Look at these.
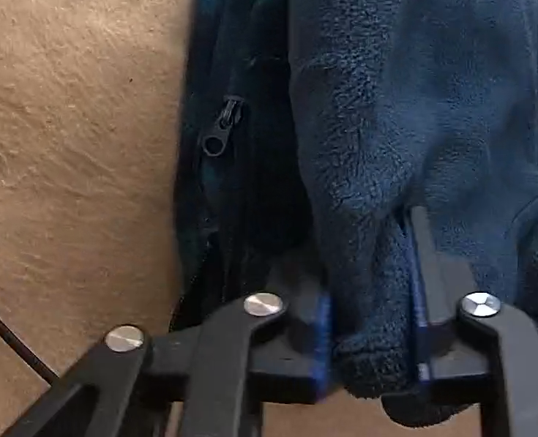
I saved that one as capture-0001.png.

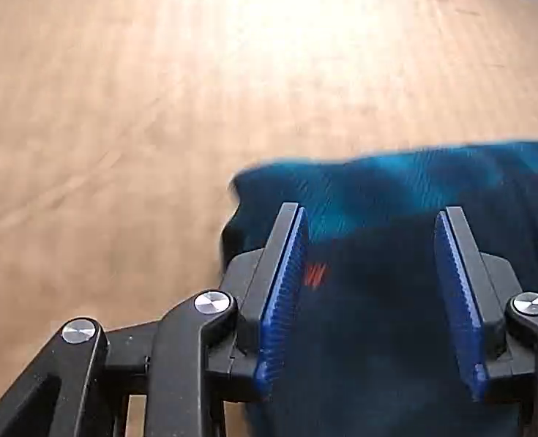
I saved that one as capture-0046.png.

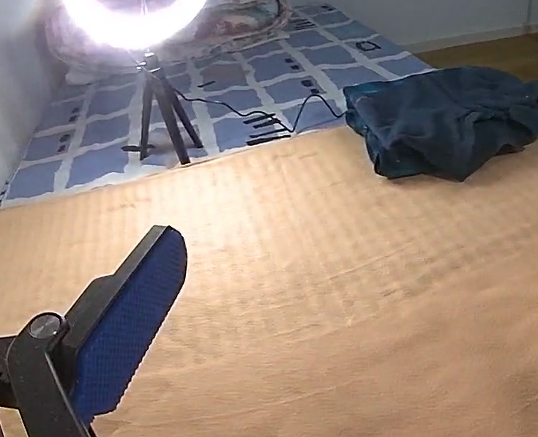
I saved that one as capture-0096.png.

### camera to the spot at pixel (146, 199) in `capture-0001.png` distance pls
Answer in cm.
Maybe 18cm.

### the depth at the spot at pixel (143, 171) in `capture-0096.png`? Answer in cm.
78cm.

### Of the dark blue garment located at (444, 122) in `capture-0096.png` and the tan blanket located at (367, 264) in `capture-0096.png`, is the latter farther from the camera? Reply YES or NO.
NO

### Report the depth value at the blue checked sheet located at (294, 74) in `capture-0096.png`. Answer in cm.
I'd estimate 103cm.

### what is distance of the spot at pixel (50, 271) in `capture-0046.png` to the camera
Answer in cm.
Approximately 26cm.

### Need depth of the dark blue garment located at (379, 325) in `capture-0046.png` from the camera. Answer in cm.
That's 21cm.

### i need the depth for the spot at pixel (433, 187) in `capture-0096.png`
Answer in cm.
61cm, roughly.

